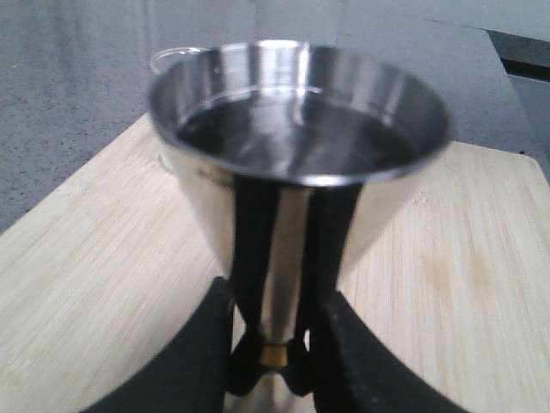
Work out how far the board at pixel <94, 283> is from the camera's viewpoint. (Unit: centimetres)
18.6 cm
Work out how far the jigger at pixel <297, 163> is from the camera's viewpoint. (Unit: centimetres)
10.3 cm
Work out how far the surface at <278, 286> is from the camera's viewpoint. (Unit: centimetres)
8.3 cm
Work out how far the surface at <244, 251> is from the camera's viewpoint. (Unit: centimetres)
7.5 cm
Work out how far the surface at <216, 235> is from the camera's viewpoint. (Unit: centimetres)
7.7 cm
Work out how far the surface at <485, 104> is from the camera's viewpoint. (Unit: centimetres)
44.4 cm
